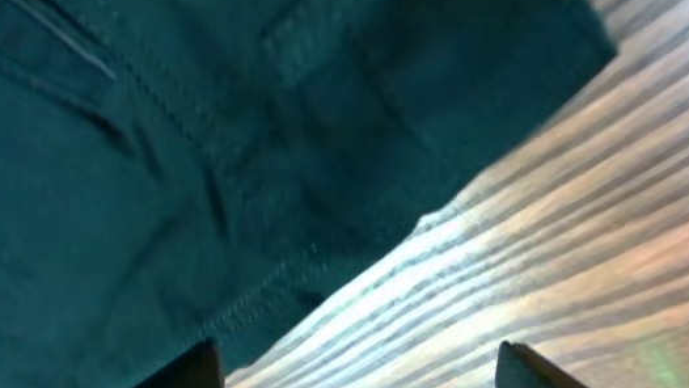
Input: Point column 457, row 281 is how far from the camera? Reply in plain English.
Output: In this image, the depth of point column 457, row 281 is roughly 13.4 centimeters.
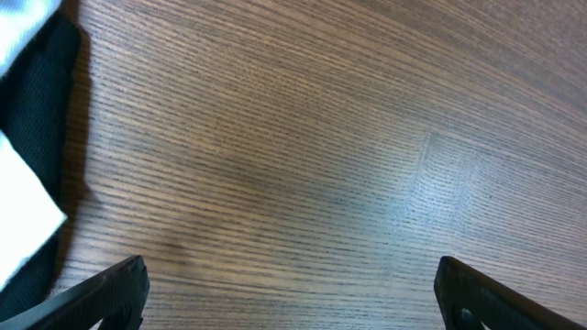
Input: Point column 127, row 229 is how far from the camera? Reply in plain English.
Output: In this image, the depth of point column 127, row 229 is roughly 11.5 centimeters.
